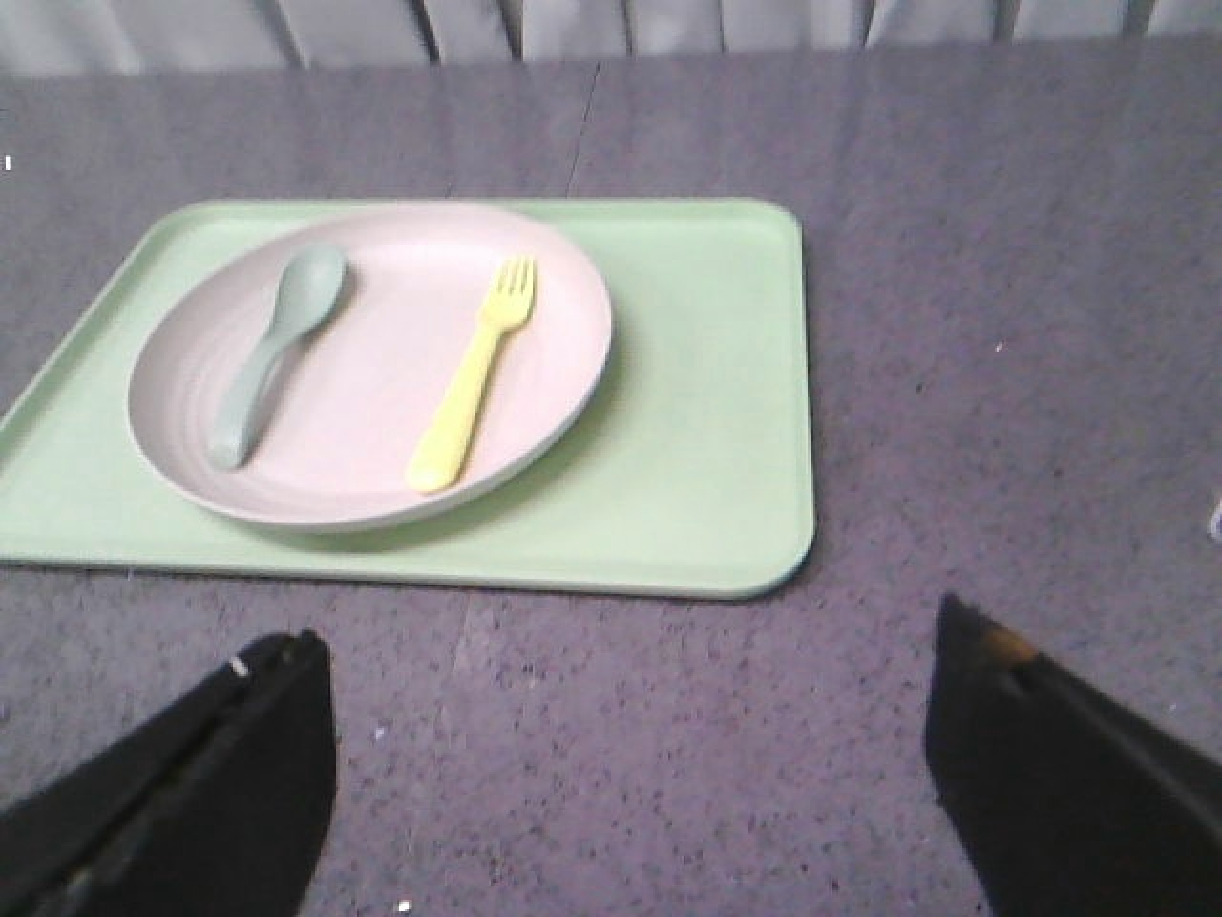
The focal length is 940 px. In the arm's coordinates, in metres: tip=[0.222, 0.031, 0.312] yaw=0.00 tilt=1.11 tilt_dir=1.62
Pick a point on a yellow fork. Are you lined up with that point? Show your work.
Yellow fork: pixel (440, 457)
Spot straight below the gripper: below the image
Offset right in the image ≈ -0.100 m
Offset up in the image ≈ 0.219 m
Image right, in the arm's axes = (cos(yaw), sin(yaw)) = (cos(0.00), sin(0.00)) = (1.000, 0.000)
Image up, in the arm's axes = (-sin(yaw), cos(yaw)) = (0.000, 1.000)
Move = offset right × image right + offset up × image up = -0.100 × (1.000, 0.000) + 0.219 × (0.000, 1.000) = (-0.100, 0.219) m
Target = tip + move = (0.222, 0.031) + (-0.100, 0.219) = (0.122, 0.250) m
Distance to move = √((-0.100)² + 0.219²) = 0.241 m
Lined up (within 0.02 m)? 0.241 ≥ 0.02, so no
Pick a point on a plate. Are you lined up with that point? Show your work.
Plate: pixel (354, 400)
Spot straight below the gripper: below the image
Offset right in the image ≈ -0.148 m
Offset up in the image ≈ 0.264 m
Image right, in the arm's axes = (cos(yaw), sin(yaw)) = (cos(0.00), sin(0.00)) = (1.000, 0.000)
Image up, in the arm's axes = (-sin(yaw), cos(yaw)) = (0.000, 1.000)
Move = offset right × image right + offset up × image up = -0.148 × (1.000, 0.000) + 0.264 × (0.000, 1.000) = (-0.148, 0.264) m
Target = tip + move = (0.222, 0.031) + (-0.148, 0.264) = (0.074, 0.295) m
Distance to move = √((-0.148)² + 0.264²) = 0.303 m
Lined up (within 0.02 m)? 0.303 ≥ 0.02, so no
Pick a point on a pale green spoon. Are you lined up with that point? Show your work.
Pale green spoon: pixel (312, 281)
Spot straight below the gripper: below the image
Offset right in the image ≈ -0.180 m
Offset up in the image ≈ 0.341 m
Image right, in the arm's axes = (cos(yaw), sin(yaw)) = (cos(0.00), sin(0.00)) = (1.000, 0.000)
Image up, in the arm's axes = (-sin(yaw), cos(yaw)) = (0.000, 1.000)
Move = offset right × image right + offset up × image up = -0.180 × (1.000, 0.000) + 0.341 × (0.000, 1.000) = (-0.180, 0.341) m
Target = tip + move = (0.222, 0.031) + (-0.180, 0.341) = (0.042, 0.372) m
Distance to move = √((-0.180)² + 0.341²) = 0.386 m
Lined up (within 0.02 m)? 0.386 ≥ 0.02, so no
